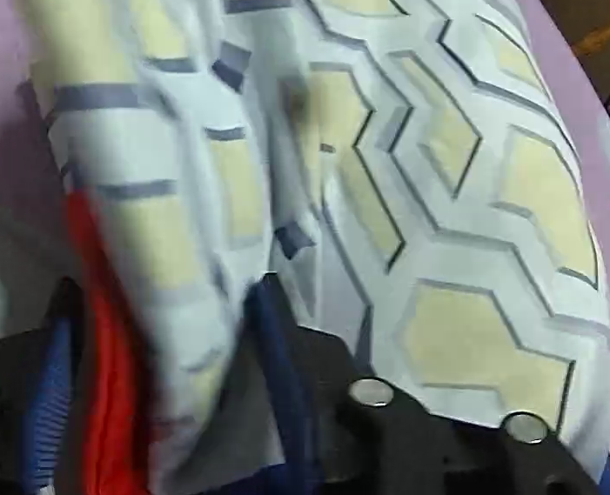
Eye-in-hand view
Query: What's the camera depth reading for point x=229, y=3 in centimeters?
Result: The range from the camera to point x=229, y=3 is 11.7 cm.
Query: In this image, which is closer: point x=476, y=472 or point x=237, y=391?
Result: In the depth comparison of point x=476, y=472 and point x=237, y=391, the closer one is point x=476, y=472.
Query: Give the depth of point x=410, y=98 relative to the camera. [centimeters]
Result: Measured from the camera, point x=410, y=98 is 13.4 cm away.
